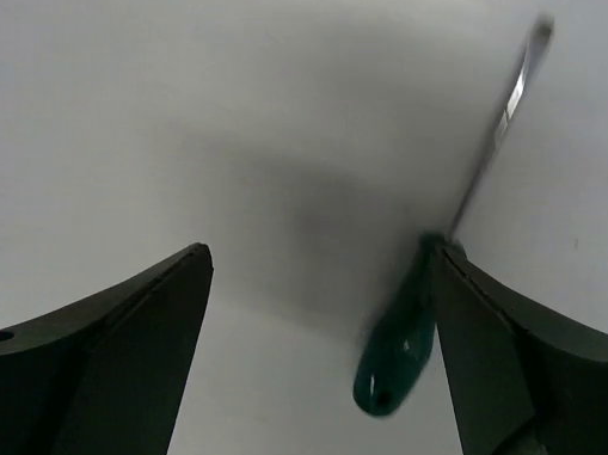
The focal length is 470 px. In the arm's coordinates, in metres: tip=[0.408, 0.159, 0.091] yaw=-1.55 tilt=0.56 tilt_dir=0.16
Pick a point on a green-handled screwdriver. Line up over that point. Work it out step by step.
Green-handled screwdriver: pixel (399, 348)
Going straight down, the gripper lands at: (340, 186)
Error right in the picture ≈ 0.030 m
Error up in the picture ≈ -0.078 m
Picture right, in the arm's axes = (cos(yaw), sin(yaw)) = (cos(-1.55), sin(-1.55)) = (0.021, -1.000)
Picture up, in the arm's axes = (-sin(yaw), cos(yaw)) = (1.000, 0.021)
Move = error right * picture right + error up * picture up = 0.030 * (0.021, -1.000) + (-0.078) * (1.000, 0.021) = (-0.077, -0.032) m
Target = tip + move = (0.408, 0.159) + (-0.077, -0.032) = (0.331, 0.127) m
Length of the move = sqrt((-0.077)^2 + (-0.032)^2) = 0.083 m
Lined up before moving (within 0.02 m)? 0.083 >= 0.02, so no
